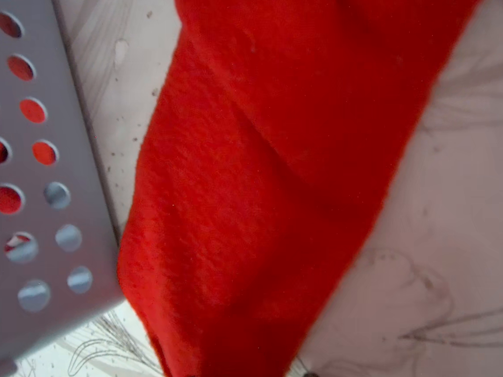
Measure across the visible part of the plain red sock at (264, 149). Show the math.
Physical size ≈ 7.5 cm
Edges: (158, 97), (383, 207)
Size in the image = √((383 - 158)² + (207 - 97)²) = 250 px
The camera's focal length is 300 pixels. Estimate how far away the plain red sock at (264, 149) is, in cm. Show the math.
Distance from the camera = focal length · physical size / size in the image = 300 · 7.5 / 250 = 9.0 cm
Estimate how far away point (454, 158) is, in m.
0.07
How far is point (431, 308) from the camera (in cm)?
7.8
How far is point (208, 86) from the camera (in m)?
0.09
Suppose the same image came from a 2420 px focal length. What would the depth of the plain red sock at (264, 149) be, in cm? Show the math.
Distance from the camera = focal length · physical size / size in the image = 2420 · 7.5 / 250 = 72.6 cm
